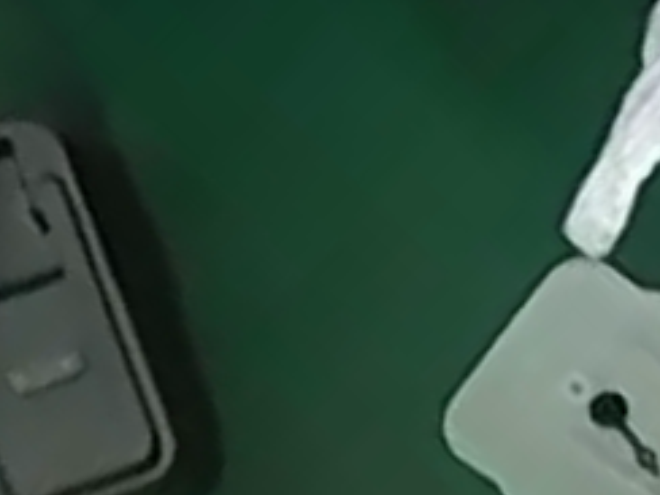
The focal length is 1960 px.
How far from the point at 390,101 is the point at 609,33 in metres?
0.04

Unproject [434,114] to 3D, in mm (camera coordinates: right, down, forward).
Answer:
(19, -24, 353)

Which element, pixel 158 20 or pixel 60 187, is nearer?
pixel 60 187

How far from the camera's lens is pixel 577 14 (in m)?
0.35

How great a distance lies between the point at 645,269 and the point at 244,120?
76mm

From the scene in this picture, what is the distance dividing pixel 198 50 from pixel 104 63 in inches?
0.68

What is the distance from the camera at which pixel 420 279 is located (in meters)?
0.35

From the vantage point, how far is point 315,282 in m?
0.35

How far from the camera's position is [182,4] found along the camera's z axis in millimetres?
360

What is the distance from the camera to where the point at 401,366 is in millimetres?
347

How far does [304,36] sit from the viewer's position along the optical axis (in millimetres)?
357

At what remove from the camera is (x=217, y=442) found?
344 millimetres

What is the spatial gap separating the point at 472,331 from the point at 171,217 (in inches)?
2.25

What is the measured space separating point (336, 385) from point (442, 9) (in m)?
0.07

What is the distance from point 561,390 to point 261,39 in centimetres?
8.3

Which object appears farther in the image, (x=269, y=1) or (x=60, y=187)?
(x=269, y=1)

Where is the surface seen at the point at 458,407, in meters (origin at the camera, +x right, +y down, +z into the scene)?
(0.022, 0.027, 0.337)

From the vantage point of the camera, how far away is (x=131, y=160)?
357 mm

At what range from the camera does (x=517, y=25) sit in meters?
0.35

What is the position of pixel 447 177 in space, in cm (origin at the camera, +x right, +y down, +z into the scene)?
(2.1, -1.3, 35.1)
